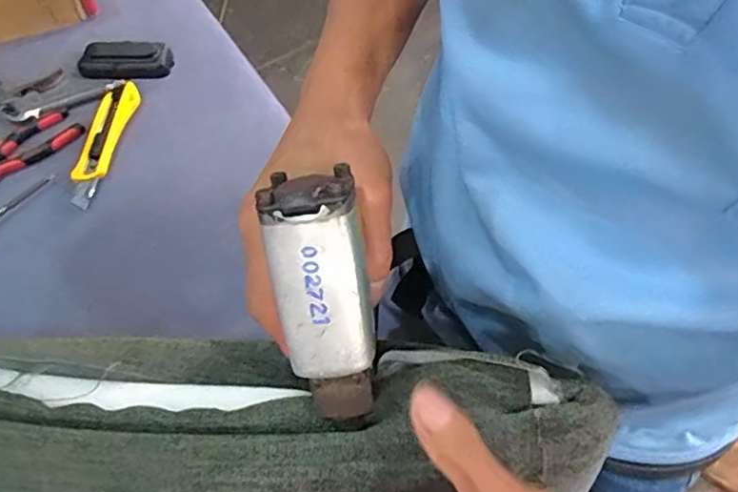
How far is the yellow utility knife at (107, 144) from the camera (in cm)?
64.9
